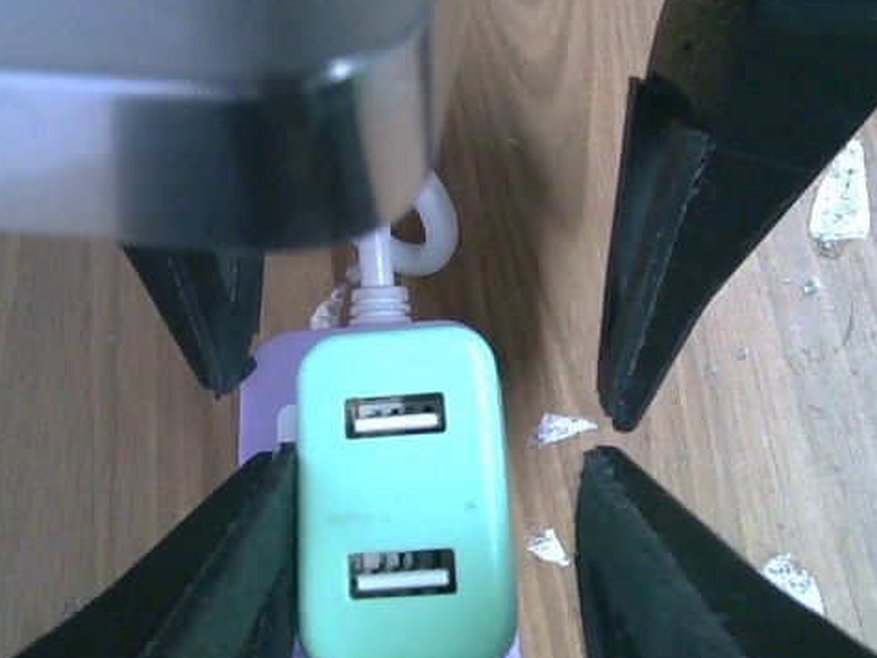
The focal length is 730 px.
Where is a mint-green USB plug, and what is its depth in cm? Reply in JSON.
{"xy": [407, 586], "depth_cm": 8.1}
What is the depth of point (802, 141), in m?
0.085
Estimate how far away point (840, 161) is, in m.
0.175
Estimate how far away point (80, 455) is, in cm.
16.6
